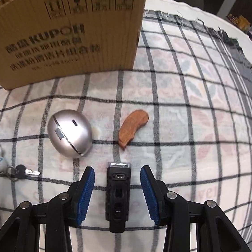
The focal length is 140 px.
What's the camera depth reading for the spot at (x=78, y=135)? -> 143mm.
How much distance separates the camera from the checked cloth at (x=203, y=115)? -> 195mm.
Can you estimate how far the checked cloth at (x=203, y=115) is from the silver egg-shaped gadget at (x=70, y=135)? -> 196mm.
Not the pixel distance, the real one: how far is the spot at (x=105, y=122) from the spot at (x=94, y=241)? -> 163mm.
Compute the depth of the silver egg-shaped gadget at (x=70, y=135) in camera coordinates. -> 140mm.
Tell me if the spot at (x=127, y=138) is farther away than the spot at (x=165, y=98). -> No.
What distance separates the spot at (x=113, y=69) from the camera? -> 195mm.
